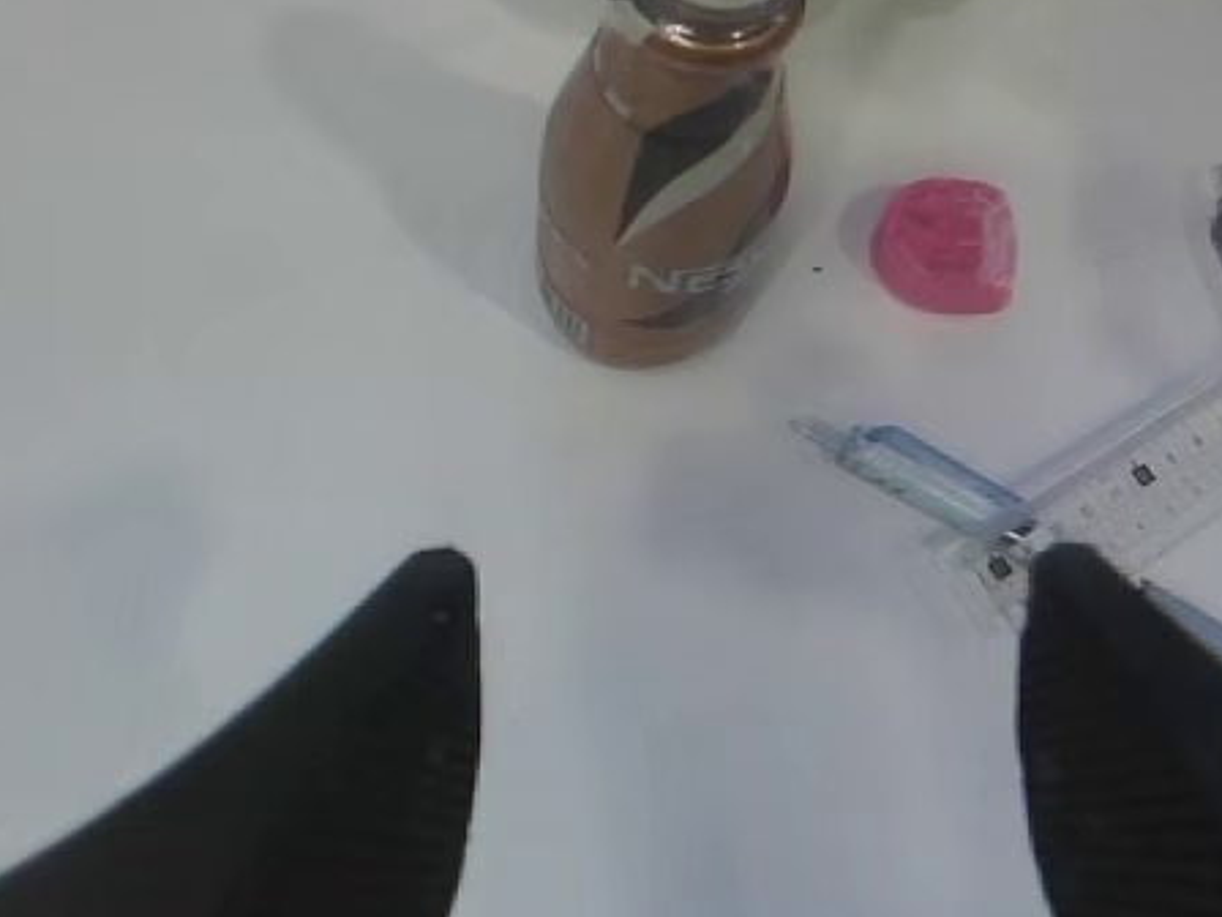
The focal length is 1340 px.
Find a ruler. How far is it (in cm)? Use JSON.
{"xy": [1166, 470], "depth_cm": 36.2}
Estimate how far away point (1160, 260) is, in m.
0.404
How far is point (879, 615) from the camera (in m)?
0.344
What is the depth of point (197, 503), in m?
0.331
